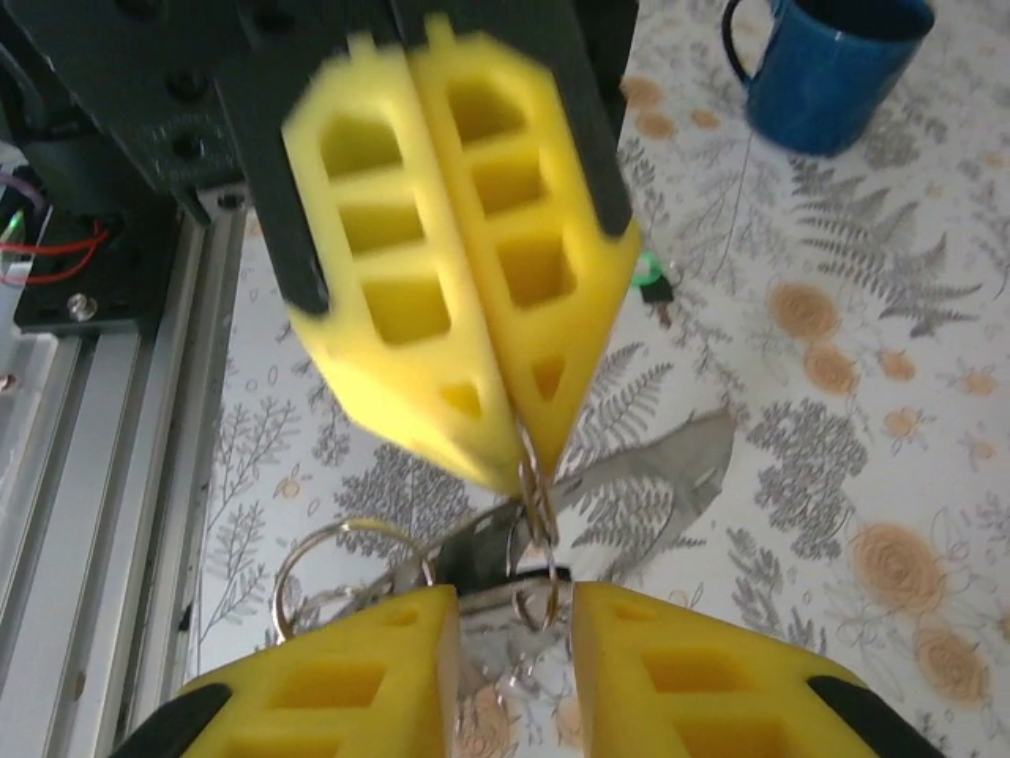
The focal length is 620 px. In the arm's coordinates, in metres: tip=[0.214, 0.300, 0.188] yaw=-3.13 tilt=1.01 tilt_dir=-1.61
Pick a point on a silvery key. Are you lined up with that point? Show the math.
Silvery key: pixel (540, 514)
Going straight down, the gripper lands at: (481, 712)
Gap right in the image ≈ 0.003 m
Gap up in the image ≈ 0.012 m
Image right, in the arm's axes = (cos(yaw), sin(yaw)) = (cos(-3.13), sin(-3.13)) = (-1.000, -0.012)
Image up, in the arm's axes = (-sin(yaw), cos(yaw)) = (0.012, -1.000)
Move = gap right × image right + gap up × image up = 0.003 × (-1.000, -0.012) + 0.012 × (0.012, -1.000) = (-0.003, -0.012) m
Target = tip + move = (0.214, 0.300) + (-0.003, -0.012) = (0.211, 0.288) m
Length of the move = √((-0.003)² + (-0.012)²) = 0.012 m
Lined up (within 0.02 m)? 0.012 < 0.02, so yes
